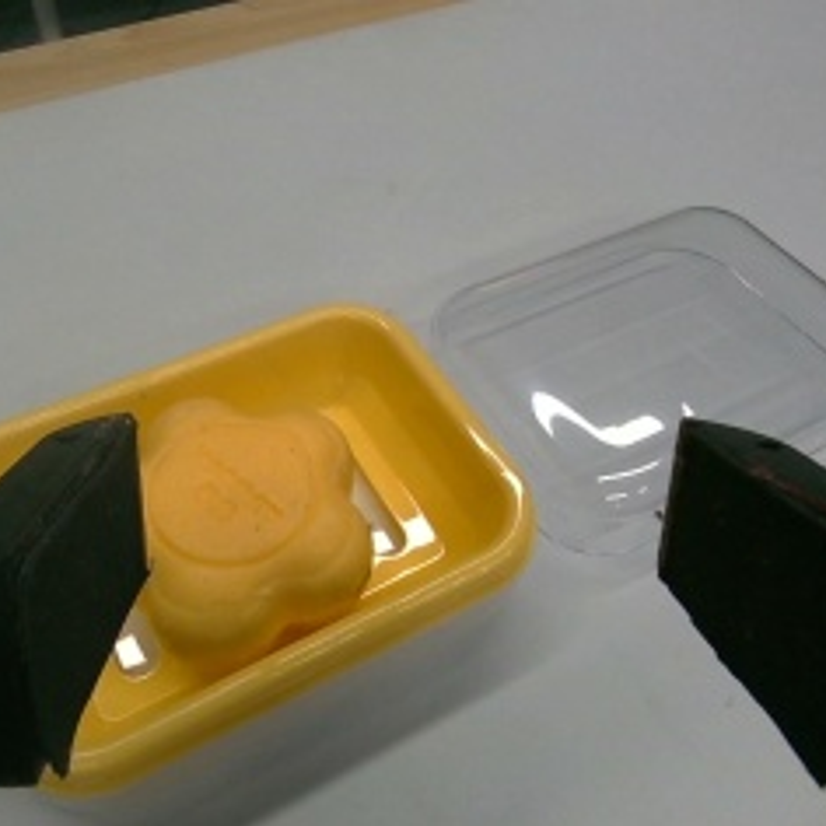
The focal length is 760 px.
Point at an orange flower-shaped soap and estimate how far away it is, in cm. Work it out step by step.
Location: (257, 512)
Endpoints: (260, 414), (260, 656)
Size in the image = 656 - 414 = 242 px
True size ≈ 5.4 cm
Distance = focal length × true size / size in the image = 760 × 5.4 / 242 = 17.0 cm
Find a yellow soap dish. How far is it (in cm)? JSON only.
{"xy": [456, 460], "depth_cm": 19.7}
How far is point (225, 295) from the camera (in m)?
0.267
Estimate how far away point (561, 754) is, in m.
0.181
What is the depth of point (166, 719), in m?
0.148
